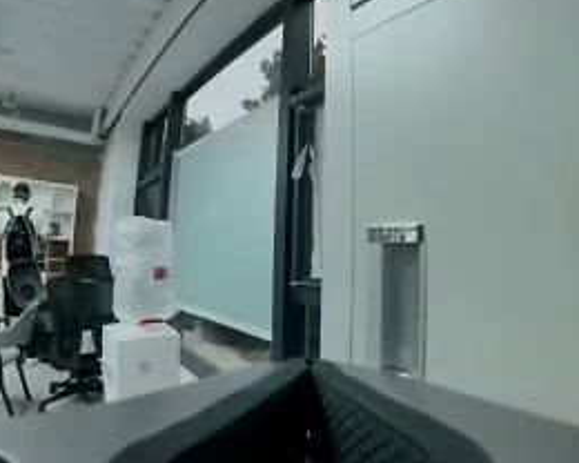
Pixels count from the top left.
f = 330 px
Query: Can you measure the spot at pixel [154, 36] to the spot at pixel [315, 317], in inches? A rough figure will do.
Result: 96 in.
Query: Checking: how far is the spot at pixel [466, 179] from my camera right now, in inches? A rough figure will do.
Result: 7 in.
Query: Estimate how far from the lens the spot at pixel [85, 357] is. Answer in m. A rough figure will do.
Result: 2.11 m.
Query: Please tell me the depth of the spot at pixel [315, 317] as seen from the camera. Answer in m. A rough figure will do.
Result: 1.45 m.
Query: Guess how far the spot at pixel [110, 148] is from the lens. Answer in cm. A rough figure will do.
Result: 383 cm.
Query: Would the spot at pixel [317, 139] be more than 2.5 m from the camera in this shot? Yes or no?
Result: No.
